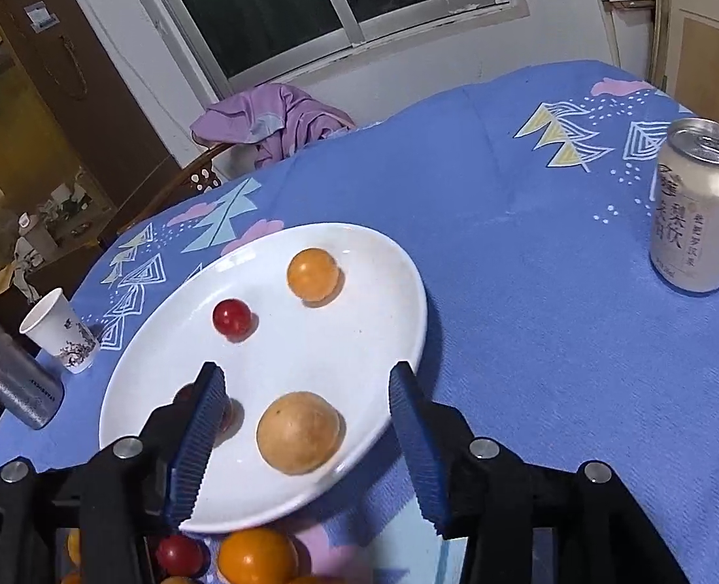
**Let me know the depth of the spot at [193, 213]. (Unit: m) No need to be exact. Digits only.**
0.55

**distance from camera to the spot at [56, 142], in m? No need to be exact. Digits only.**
0.90

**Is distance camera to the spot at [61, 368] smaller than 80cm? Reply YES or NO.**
YES

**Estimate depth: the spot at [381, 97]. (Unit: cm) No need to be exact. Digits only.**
122

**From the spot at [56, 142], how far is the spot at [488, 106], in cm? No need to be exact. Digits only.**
119

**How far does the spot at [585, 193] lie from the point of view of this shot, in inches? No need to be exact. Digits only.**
11

